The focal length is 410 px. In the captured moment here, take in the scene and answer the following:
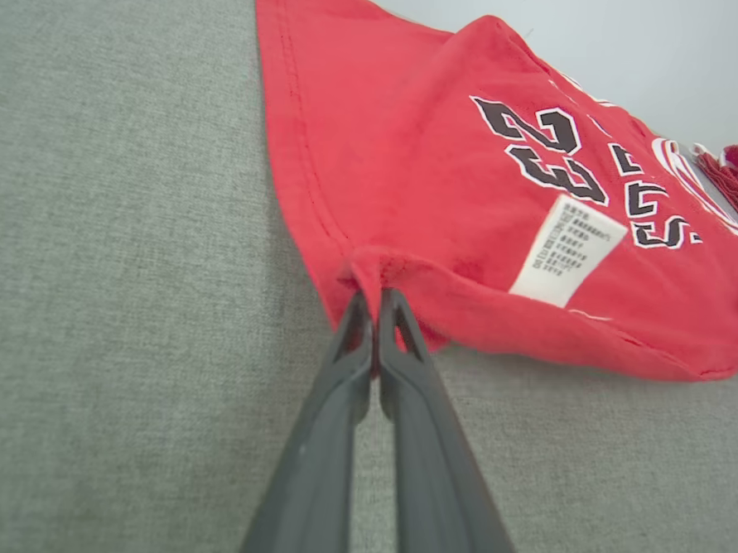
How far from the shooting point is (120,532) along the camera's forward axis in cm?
9.2

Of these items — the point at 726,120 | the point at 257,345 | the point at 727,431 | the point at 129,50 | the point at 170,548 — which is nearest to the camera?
the point at 170,548

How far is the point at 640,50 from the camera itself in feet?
1.80

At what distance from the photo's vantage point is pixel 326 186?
158 mm

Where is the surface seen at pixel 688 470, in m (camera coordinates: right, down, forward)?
(0.132, 0.081, 0.165)

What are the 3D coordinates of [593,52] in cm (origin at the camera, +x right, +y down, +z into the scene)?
(31.5, -31.5, 54.6)

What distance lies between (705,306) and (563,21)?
462 mm

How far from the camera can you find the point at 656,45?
0.55m

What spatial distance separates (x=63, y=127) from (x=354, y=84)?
131 millimetres

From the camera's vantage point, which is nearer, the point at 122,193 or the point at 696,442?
the point at 122,193

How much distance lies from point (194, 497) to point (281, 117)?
0.460ft

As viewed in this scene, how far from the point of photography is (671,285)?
0.710 feet

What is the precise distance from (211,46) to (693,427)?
27.8 centimetres

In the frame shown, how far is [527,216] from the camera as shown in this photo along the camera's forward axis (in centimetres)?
18.6

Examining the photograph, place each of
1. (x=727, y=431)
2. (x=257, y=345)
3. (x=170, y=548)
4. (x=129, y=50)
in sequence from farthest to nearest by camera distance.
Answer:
(x=727, y=431) > (x=129, y=50) > (x=257, y=345) > (x=170, y=548)

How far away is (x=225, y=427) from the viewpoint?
10.8cm

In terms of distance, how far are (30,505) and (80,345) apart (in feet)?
0.12

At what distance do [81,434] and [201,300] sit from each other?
43 millimetres

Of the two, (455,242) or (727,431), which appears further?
(727,431)

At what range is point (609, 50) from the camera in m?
0.54

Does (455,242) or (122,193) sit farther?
(455,242)

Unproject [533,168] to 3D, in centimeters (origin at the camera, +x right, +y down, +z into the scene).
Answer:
(9.1, -6.0, 22.1)

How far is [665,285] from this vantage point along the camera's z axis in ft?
0.70
